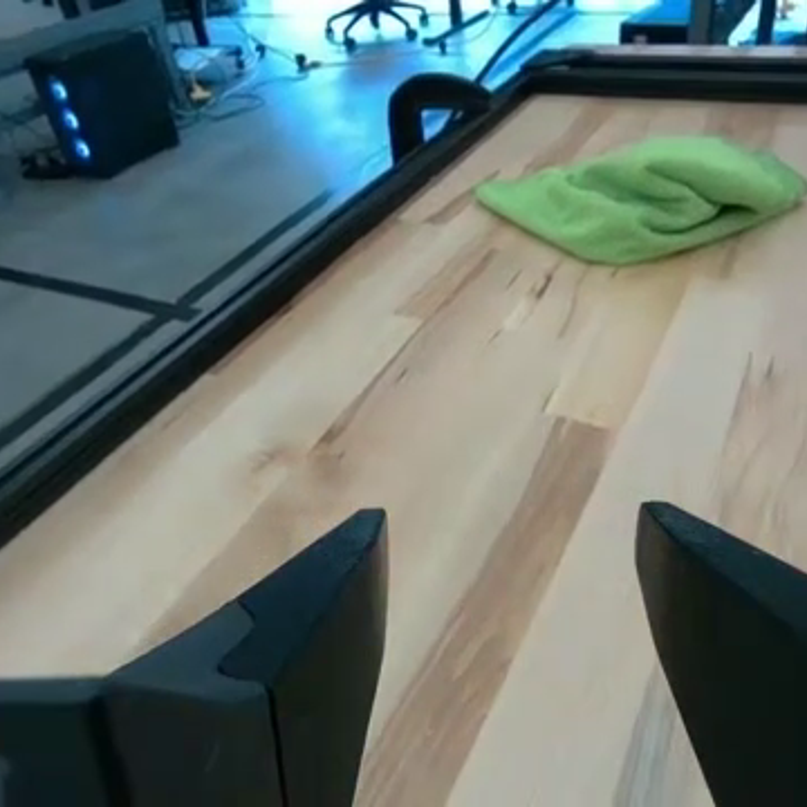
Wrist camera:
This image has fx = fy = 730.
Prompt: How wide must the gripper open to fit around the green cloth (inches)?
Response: 2.8 inches

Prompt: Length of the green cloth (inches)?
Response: 6.8 inches

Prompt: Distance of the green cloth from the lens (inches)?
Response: 17.2 inches

